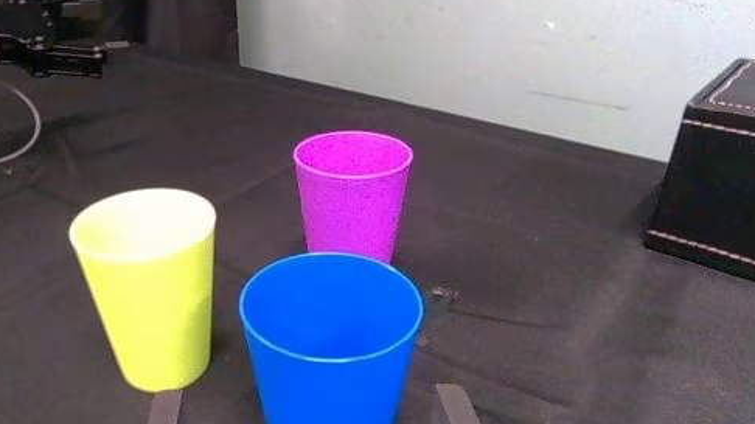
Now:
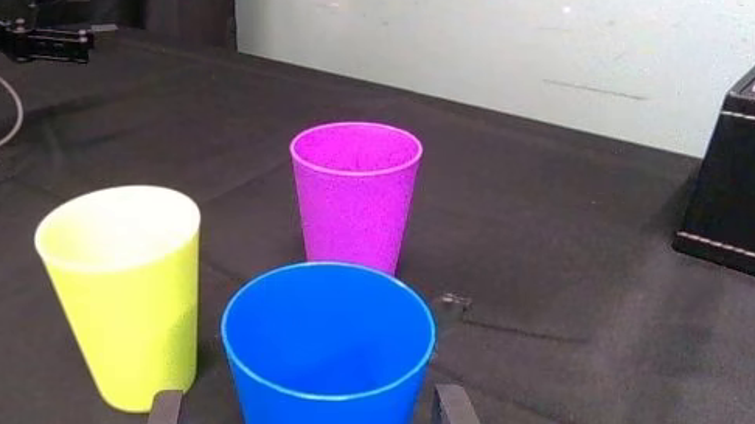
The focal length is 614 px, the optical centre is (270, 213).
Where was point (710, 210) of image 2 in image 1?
[675, 209]
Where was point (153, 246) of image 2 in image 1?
[171, 242]
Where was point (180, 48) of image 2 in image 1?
[183, 63]
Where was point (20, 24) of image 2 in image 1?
[39, 41]
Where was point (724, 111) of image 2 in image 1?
[685, 119]
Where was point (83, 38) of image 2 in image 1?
[97, 54]
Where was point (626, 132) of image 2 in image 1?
[609, 141]
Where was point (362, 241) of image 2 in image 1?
[359, 238]
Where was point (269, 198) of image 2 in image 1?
[272, 202]
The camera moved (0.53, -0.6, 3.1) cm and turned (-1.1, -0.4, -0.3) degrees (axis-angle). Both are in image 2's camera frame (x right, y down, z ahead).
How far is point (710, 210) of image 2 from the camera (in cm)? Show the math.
In image 1: (675, 209)
Lens distortion: small
Without the rotation = (675, 209) rotated by (1.1, 0.4, 0.3) degrees = (681, 199)
Shift in x = 681 - 710 = -29 px
Pixels from centre = 681 - 270 = 411 px
Depth = (focal length · move right - pixels from centre · move ahead) / shift = (614 · 0.53 - 411 · 3.1) / (-29) = (325.42 - 1274.1) / (-29) = -948.68 / (-29) = 32.7 cm
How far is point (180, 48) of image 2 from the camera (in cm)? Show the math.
In image 1: (183, 63)
Lens distortion: small
Without the rotation = (183, 63) rotated by (1.1, 0.4, 0.3) degrees = (188, 50)
Shift in x = 188 - 180 = 8 px, too small to triangulate
Depth by eye ≈ 77.7 cm
